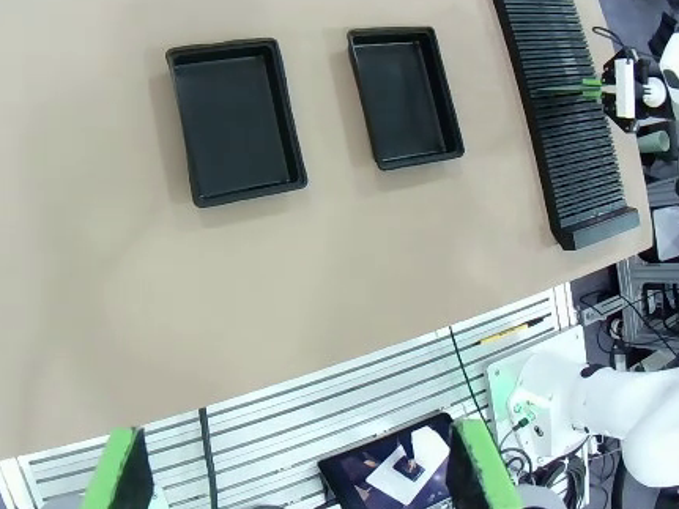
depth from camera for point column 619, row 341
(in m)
That's 2.063 metres.

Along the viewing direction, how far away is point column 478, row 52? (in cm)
It's 81.2 centimetres away.

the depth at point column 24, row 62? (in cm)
Depth: 56.2 centimetres.

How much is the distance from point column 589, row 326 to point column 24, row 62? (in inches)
Straight line: 82.5 inches.

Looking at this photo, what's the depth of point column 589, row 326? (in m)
2.082 metres from the camera.

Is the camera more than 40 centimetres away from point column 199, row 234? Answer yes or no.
yes

